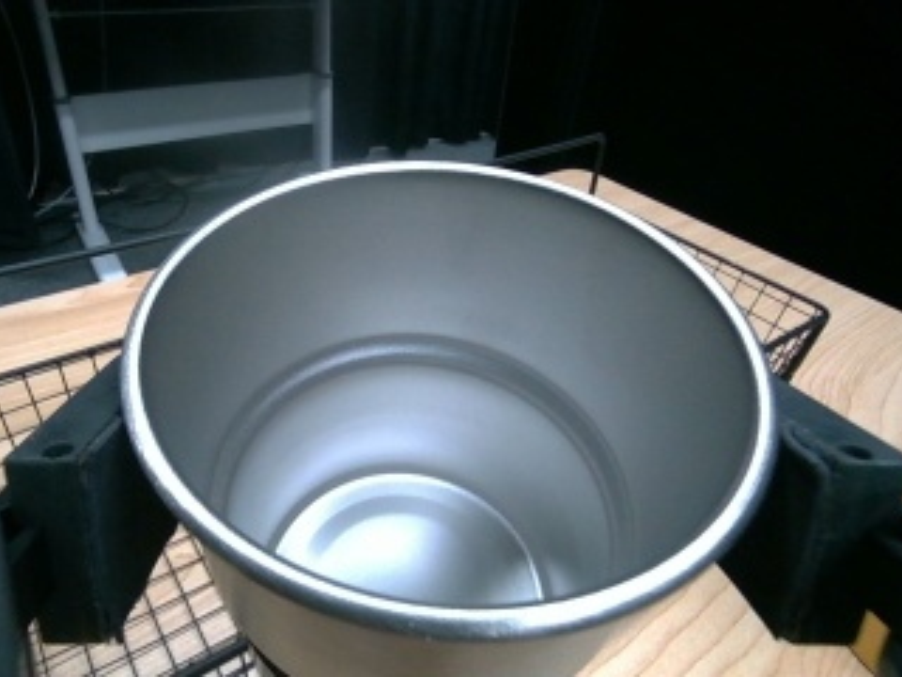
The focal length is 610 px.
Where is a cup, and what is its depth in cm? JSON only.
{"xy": [446, 424], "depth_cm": 11.9}
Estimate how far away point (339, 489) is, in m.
0.122
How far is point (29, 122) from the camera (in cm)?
174.9
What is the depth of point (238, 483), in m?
0.099
